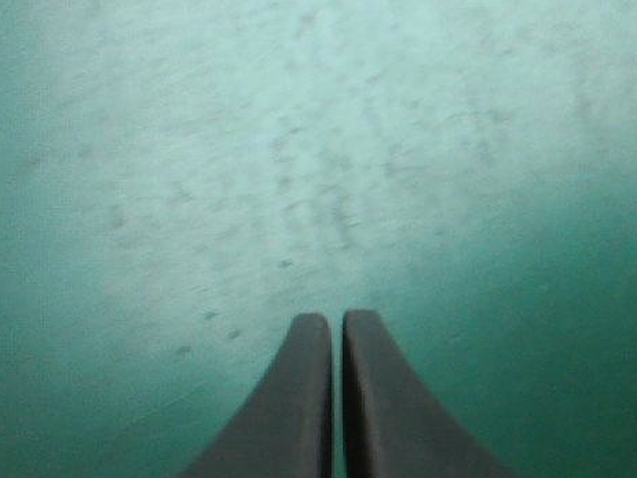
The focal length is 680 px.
- distance the surface at <451, 33> to the teal-green cover seen at <308, 134>: 0.076 m.
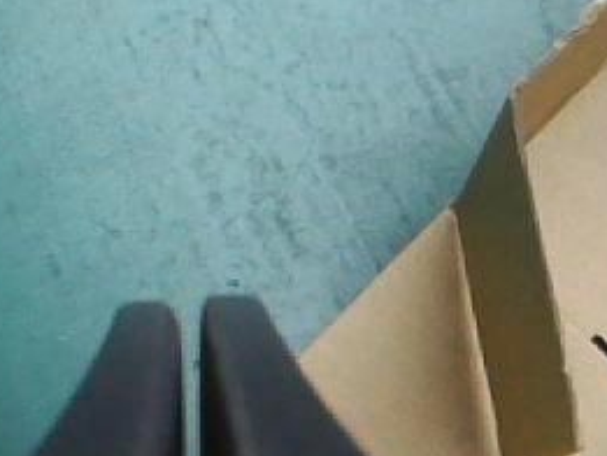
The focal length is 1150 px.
- distance the surface at <326, 319> to the surface at <280, 236>: 0.030 m.
